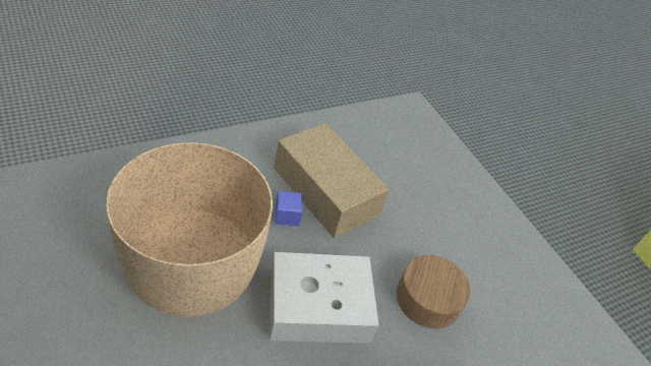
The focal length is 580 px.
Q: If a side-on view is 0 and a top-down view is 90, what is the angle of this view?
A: 46°
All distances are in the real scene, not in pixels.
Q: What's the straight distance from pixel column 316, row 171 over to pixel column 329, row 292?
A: 13 centimetres
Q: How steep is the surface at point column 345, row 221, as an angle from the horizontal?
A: 90°
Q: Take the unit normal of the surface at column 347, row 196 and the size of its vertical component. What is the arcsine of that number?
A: 90°
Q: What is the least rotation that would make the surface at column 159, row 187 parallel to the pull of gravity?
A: 5°
